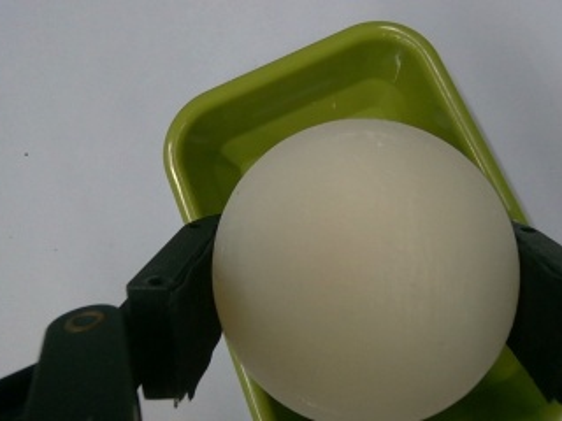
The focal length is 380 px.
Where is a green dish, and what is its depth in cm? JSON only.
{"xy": [367, 74], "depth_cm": 13.3}
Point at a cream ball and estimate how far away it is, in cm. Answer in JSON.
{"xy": [366, 265], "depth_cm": 6.6}
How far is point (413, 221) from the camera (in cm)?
6.7
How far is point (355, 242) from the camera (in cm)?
6.7
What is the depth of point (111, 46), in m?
0.173
